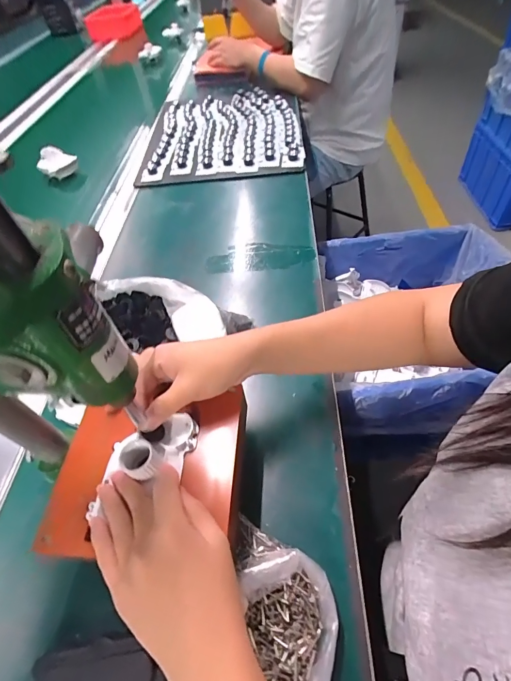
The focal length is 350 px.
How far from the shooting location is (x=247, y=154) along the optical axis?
2.406 ft

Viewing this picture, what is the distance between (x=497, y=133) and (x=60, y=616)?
6.231ft

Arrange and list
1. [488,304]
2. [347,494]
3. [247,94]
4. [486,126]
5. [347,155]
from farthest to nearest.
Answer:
[486,126] → [347,155] → [247,94] → [347,494] → [488,304]

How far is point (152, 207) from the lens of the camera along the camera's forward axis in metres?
0.655

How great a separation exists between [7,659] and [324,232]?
171.3 cm

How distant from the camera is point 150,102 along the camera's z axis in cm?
159.5

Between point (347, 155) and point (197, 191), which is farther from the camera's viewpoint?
point (347, 155)

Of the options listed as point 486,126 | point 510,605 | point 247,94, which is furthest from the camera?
point 486,126

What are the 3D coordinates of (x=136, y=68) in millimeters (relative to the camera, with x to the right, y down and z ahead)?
(-496, -1139, 1482)

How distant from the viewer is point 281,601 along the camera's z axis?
28.4 cm

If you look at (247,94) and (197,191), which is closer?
(197,191)

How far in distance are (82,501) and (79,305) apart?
7.87 inches

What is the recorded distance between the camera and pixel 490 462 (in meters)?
0.232

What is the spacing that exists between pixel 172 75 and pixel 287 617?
1755 millimetres

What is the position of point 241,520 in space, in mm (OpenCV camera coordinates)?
(-13, 166, 325)

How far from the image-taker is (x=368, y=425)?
62.9 cm

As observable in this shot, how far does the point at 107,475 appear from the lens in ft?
0.968

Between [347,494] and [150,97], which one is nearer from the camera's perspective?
[347,494]

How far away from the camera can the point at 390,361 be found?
1.230 ft

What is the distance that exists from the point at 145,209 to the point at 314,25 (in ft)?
1.935

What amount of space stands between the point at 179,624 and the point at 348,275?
2.359ft

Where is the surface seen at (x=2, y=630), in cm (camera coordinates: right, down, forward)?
(-21.5, 24.7, 30.1)

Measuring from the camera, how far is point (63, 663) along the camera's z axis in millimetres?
264
